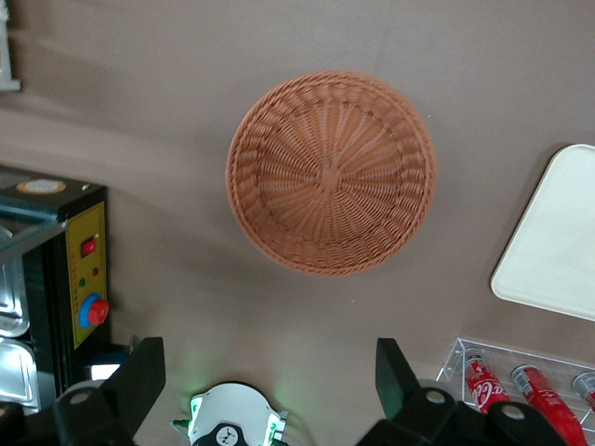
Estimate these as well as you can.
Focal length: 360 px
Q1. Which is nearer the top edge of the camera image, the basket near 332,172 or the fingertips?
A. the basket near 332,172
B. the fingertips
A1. A

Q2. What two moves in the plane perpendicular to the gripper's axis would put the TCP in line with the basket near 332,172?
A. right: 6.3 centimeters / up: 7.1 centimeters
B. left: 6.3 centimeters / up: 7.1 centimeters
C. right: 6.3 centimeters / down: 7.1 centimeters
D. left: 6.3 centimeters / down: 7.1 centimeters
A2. A

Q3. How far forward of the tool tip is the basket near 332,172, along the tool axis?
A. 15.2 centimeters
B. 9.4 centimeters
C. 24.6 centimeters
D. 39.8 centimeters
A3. D

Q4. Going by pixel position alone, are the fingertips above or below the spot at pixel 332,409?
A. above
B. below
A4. A

